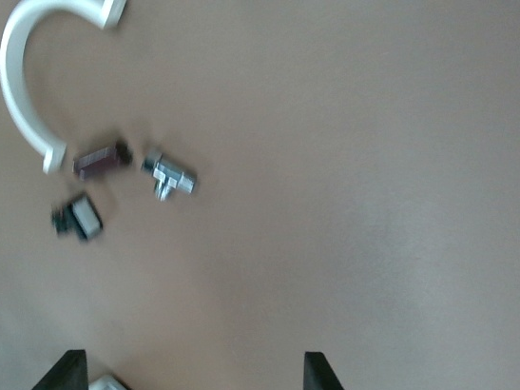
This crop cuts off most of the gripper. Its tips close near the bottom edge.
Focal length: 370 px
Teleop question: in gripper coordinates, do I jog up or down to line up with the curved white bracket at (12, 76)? up
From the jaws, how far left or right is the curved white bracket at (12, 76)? 0.204 meters left
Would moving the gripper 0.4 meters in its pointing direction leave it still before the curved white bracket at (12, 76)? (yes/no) no
